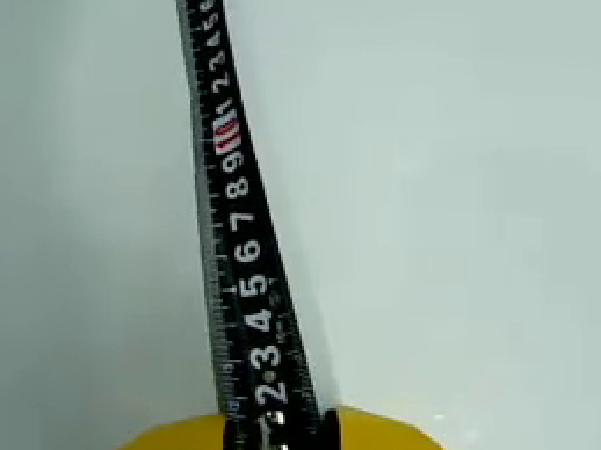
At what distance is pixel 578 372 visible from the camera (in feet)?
0.440

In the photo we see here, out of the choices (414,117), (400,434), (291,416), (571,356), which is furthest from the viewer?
(414,117)

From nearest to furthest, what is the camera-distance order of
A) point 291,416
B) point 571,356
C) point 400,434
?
point 400,434 → point 291,416 → point 571,356

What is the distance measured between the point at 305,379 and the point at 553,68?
14.5cm

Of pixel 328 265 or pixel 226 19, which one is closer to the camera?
pixel 328 265

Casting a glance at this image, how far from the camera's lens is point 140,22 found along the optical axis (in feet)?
0.560

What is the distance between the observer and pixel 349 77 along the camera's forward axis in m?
0.163

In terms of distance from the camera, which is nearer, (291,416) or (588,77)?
(291,416)

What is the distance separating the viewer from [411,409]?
0.132 m

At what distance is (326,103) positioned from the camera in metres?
0.160

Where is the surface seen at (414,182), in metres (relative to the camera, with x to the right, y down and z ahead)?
(0.036, -0.013, 0.152)

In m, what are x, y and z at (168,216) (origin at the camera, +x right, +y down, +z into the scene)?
(-0.041, -0.002, 0.148)

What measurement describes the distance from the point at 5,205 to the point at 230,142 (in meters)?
0.082

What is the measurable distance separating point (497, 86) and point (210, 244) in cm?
11.4

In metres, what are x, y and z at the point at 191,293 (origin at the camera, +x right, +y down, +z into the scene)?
(-0.032, 0.020, 0.141)

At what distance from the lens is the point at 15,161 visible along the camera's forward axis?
0.503ft

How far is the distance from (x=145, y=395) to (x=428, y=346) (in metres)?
0.083

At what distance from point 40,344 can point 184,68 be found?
0.106 m

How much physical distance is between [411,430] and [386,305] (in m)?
0.050

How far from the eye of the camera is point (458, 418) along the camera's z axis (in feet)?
0.431

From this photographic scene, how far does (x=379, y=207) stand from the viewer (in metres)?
0.150

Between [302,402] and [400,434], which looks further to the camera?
[302,402]

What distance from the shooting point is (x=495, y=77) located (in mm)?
164
